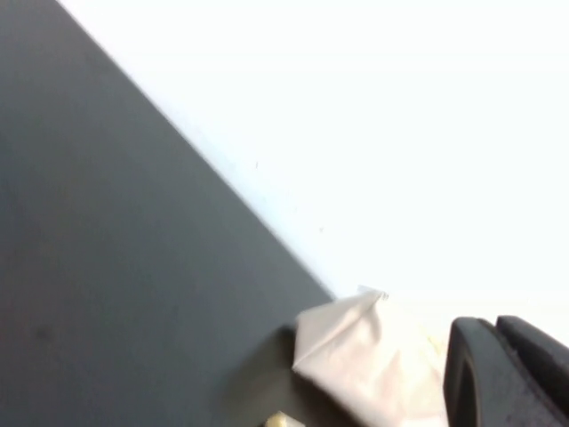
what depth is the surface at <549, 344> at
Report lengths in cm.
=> 9.7 cm
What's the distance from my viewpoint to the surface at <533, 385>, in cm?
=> 8.4 cm
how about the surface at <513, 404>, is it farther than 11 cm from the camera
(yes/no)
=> No
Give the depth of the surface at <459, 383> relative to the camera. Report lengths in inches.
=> 4.1 in
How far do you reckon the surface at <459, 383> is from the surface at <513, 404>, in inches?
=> 1.0 in
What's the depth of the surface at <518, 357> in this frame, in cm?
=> 9.3 cm
